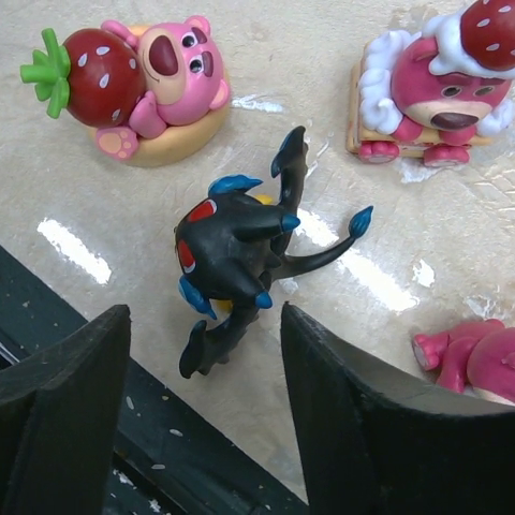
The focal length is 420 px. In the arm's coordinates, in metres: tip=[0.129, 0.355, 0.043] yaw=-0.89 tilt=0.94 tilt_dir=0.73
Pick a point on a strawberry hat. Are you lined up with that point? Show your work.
Strawberry hat: at (489, 38)
Going straight down, the gripper lands at: (204, 314)
Error right in the image ≈ 0.079 m
Error up in the image ≈ 0.077 m
Image right, in the arm's axes = (cos(yaw), sin(yaw)) = (cos(-0.89), sin(-0.89)) = (0.629, -0.777)
Image up, in the arm's axes = (-sin(yaw), cos(yaw)) = (0.777, 0.629)
Move = error right * image right + error up * image up = 0.079 * (0.629, -0.777) + 0.077 * (0.777, 0.629) = (0.110, -0.013) m
New position = tip + move = (0.129, 0.355) + (0.110, -0.013) = (0.239, 0.342) m
Distance to move = sqrt(0.110^2 + (-0.013)^2) = 0.111 m
Lined up (within 0.02 m)? 0.111 >= 0.02, so no
